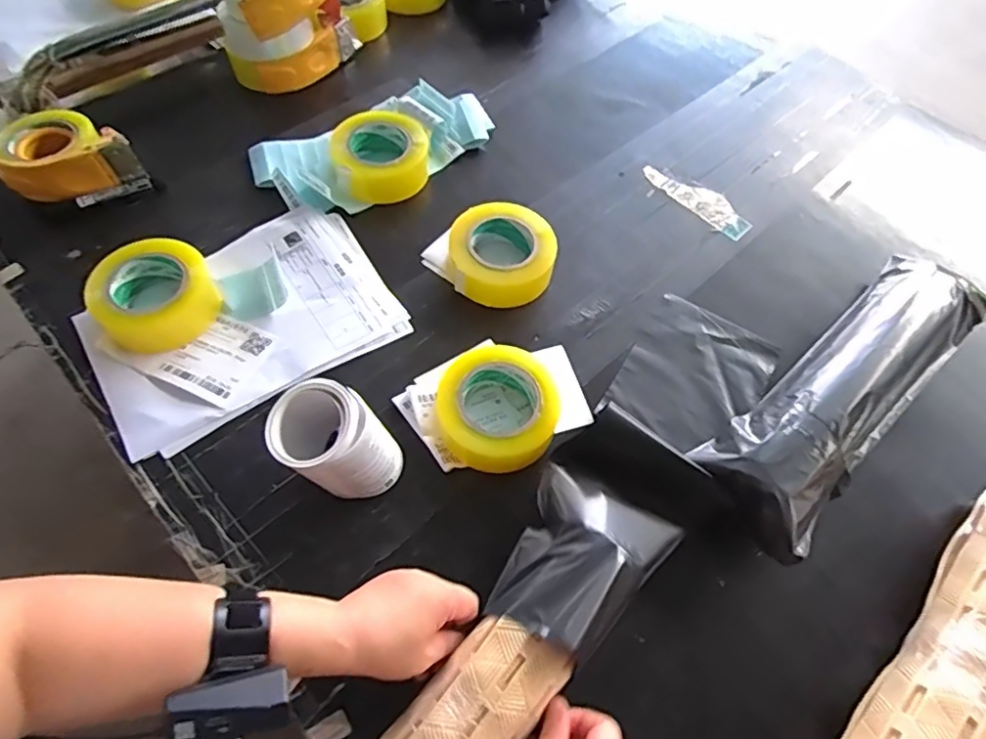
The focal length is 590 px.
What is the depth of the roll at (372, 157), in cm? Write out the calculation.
Endpoints: (328, 153), (429, 153)
Real size ≈ 13.6 cm
Apparent size = 429 - 328 = 101 px
Depth = focal length * real size / apparent size = 590 * 13.6 / 101 = 79.4 cm
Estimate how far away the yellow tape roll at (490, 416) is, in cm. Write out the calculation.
Endpoints: (496, 344), (496, 473)
Real size ≈ 13.3 cm
Apparent size = 473 - 344 = 129 px
Depth = focal length * real size / apparent size = 590 * 13.3 / 129 = 60.8 cm
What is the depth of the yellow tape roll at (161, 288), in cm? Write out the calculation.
Endpoints: (82, 297), (223, 297)
Real size ≈ 15.6 cm
Apparent size = 223 - 82 = 141 px
Depth = focal length * real size / apparent size = 590 * 15.6 / 141 = 65.3 cm
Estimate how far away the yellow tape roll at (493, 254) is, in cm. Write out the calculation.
Endpoints: (448, 254), (557, 254)
Real size ≈ 13.3 cm
Apparent size = 557 - 448 = 109 px
Depth = focal length * real size / apparent size = 590 * 13.3 / 109 = 72.0 cm
